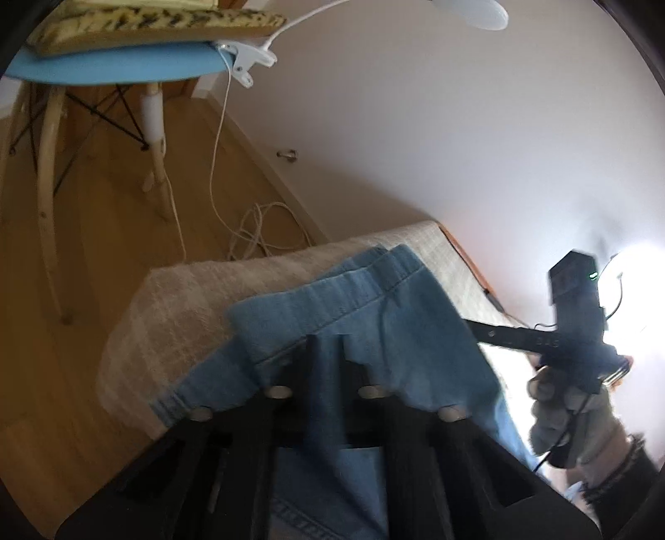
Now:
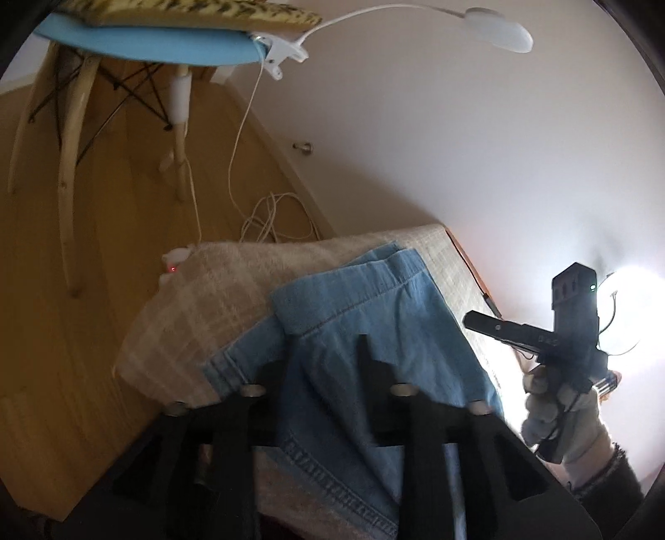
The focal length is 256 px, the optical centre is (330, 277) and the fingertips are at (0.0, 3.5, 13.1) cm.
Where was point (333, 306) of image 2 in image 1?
[300, 327]
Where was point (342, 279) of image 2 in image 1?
[311, 296]
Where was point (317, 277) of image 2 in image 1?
[279, 296]
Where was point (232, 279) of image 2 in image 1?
[184, 306]
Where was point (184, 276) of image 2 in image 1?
[137, 305]
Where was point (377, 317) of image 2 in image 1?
[355, 334]
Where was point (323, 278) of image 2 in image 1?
[287, 298]
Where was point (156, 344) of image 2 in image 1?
[121, 376]
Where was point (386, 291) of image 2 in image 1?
[367, 303]
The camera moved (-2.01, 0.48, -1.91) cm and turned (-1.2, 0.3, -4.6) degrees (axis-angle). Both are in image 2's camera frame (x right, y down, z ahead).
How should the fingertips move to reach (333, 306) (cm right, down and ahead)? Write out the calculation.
In image 1: (300, 327)
Lens distortion: small
Without the rotation = (300, 327) rotated by (1.2, -0.3, 4.6) degrees = (295, 319)
Disparity in x = 295 - 333 = -38 px
Pixels from centre = 295 - 330 = -35 px
Depth = (focal length * move right - pixels from centre * move ahead) / disparity = (256 * (-2.01) - (-35) * (-1.91)) / (-38) = (-514.56 - 66.85) / (-38) = -581.41 / (-38) = 15.3 cm
Right of the camera = (x - centre x) * depth / focal length = (333 - 330) * 15.3 / 256 = 0.2 cm
Down from the camera = (y - centre y) * depth / focal length = (306 - 277) * 15.3 / 256 = 1.7 cm
From the fingertips = (right, down, depth) - fingertips = (0.2, 1.7, 15.3) - (0.0, 3.5, 13.1) = (0.2, -1.8, 2.2) cm
Would the fingertips close on that exact spot? no
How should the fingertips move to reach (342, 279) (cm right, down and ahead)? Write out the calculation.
In image 1: (311, 296)
Lens distortion: small
Without the rotation = (311, 296) rotated by (1.2, -0.3, 4.6) degrees = (308, 289)
Disparity in x = 308 - 342 = -34 px
Pixels from centre = 308 - 330 = -22 px
Depth = (focal length * move right - pixels from centre * move ahead) / disparity = (256 * (-2.01) - (-22) * (-1.91)) / (-34) = (-514.56 - 42.02) / (-34) = -556.58 / (-34) = 16.4 cm
Right of the camera = (x - centre x) * depth / focal length = (342 - 330) * 16.4 / 256 = 0.8 cm
Down from the camera = (y - centre y) * depth / focal length = (279 - 277) * 16.4 / 256 = 0.1 cm
From the fingertips = (right, down, depth) - fingertips = (0.8, 0.1, 16.4) - (0.0, 3.5, 13.1) = (0.8, -3.4, 3.3) cm
Would the fingertips close on that exact spot? no
